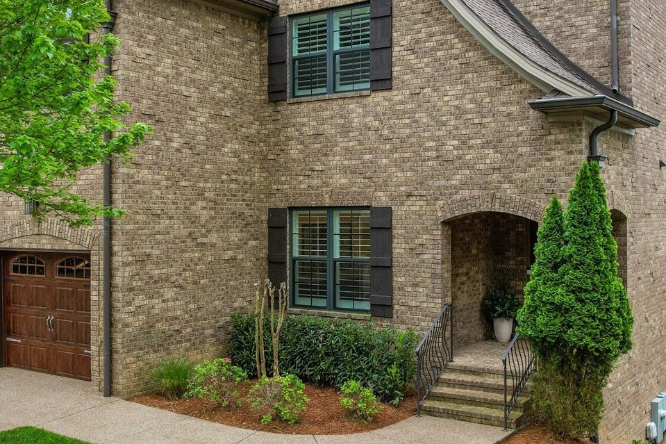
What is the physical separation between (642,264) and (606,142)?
2283 millimetres

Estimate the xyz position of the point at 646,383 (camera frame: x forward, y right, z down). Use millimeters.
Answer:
(11641, 5165, 2648)

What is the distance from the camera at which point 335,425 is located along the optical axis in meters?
9.30

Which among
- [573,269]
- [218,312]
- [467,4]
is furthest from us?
[218,312]

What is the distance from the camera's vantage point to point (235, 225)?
480 inches

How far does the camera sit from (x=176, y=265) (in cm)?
1125

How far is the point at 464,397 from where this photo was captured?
384 inches

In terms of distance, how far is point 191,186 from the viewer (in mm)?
11446

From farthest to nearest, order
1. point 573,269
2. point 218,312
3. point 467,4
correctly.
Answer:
1. point 218,312
2. point 467,4
3. point 573,269

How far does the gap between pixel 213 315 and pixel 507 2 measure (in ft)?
23.5

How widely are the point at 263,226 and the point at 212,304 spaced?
1657 mm

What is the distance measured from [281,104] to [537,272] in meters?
5.60

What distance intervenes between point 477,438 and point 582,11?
22.8 ft

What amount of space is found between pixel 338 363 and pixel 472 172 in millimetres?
3505

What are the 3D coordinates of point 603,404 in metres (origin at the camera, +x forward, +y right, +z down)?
(9.07, 3.46, 2.32)

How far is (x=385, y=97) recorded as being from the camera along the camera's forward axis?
11.2m

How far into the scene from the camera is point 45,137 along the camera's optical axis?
634 centimetres

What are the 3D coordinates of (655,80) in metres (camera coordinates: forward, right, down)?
(12.12, 5.56, -2.43)

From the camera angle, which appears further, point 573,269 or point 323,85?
point 323,85

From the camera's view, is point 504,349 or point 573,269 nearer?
point 573,269

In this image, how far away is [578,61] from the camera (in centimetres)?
1133

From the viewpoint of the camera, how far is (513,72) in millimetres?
9924
